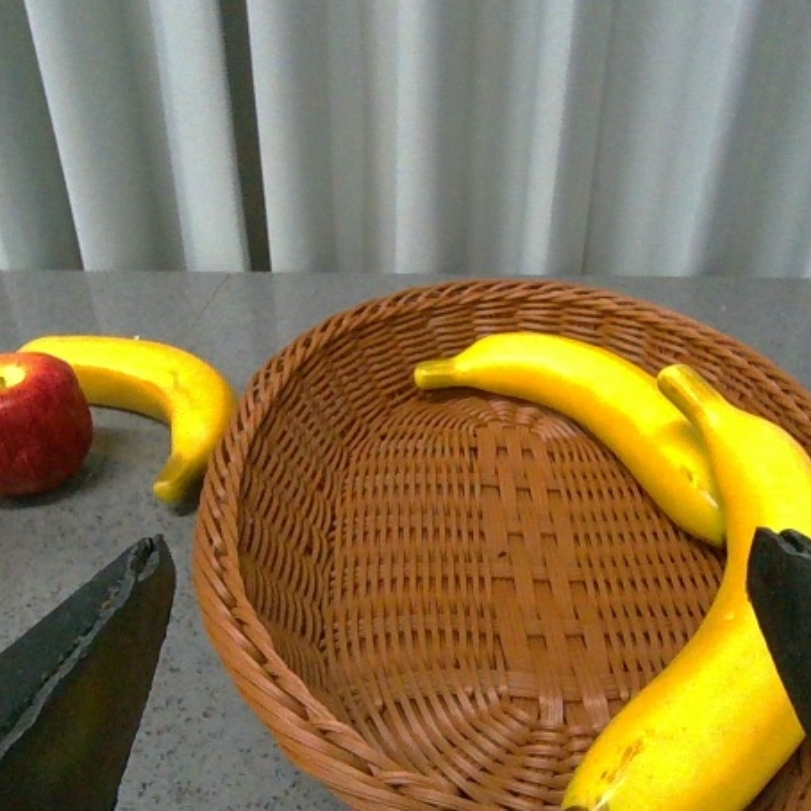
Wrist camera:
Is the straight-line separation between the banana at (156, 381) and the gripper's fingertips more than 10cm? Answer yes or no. yes
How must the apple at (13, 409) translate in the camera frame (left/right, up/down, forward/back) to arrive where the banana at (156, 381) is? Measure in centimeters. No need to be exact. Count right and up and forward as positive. (5, 1, 6)
